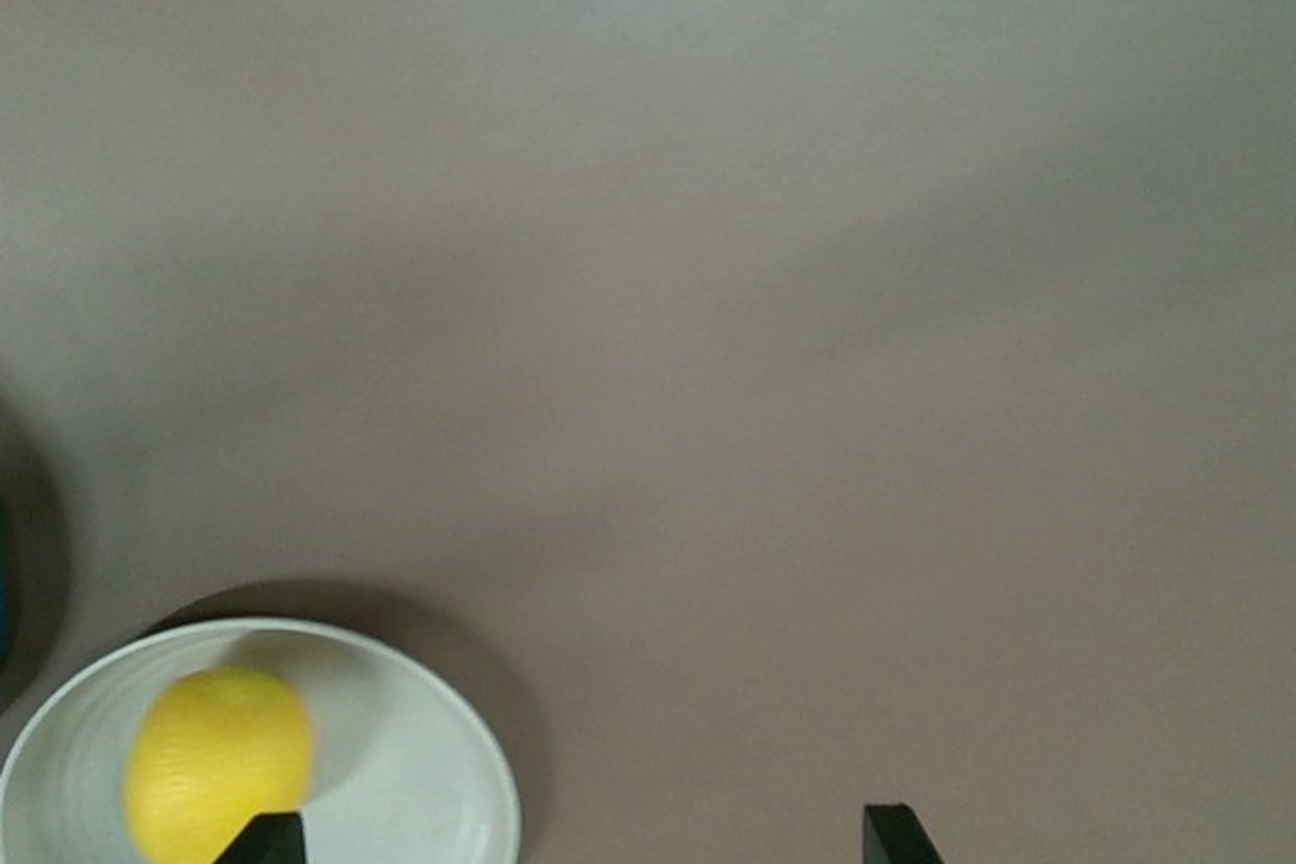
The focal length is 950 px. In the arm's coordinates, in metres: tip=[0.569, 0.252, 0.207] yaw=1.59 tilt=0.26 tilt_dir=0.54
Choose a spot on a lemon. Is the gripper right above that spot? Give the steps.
Lemon: at (223, 743)
Where the gripper would land: (543, 450)
Error right in the picture: about -0.117 m
Error up in the picture: about -0.085 m
Picture right, in the arm's axes = (cos(yaw), sin(yaw)) = (cos(1.59), sin(1.59)) = (-0.019, 1.000)
Picture up, in the arm's axes = (-sin(yaw), cos(yaw)) = (-1.000, -0.019)
Move = error right * picture right + error up * picture up = -0.117 * (-0.019, 1.000) + (-0.085) * (-1.000, -0.019) = (0.087, -0.115) m
Target = tip + move = (0.569, 0.252) + (0.087, -0.115) = (0.656, 0.137) m
Length of the move = sqrt(0.087^2 + (-0.115)^2) = 0.144 m
Lined up (within 0.02 m)? 0.144 >= 0.02, so no
